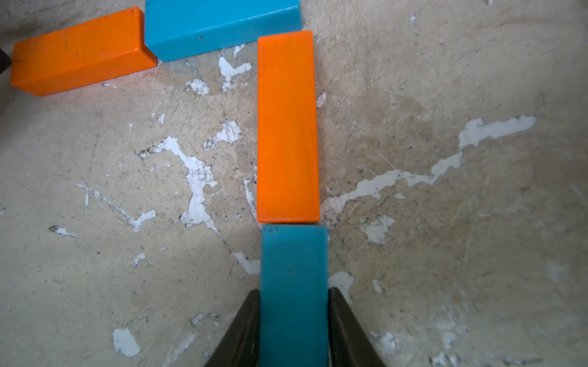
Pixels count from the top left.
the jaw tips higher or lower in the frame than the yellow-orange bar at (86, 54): Lower.
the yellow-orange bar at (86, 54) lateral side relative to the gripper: Left.
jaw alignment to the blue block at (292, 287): 0.0 centimeters left, then 1.3 centimeters up.
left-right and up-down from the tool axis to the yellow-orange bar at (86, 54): 12.3 centimeters left, then 9.7 centimeters up.
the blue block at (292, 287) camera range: 8.6 centimeters.
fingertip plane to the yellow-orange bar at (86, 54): 7.7 centimeters.
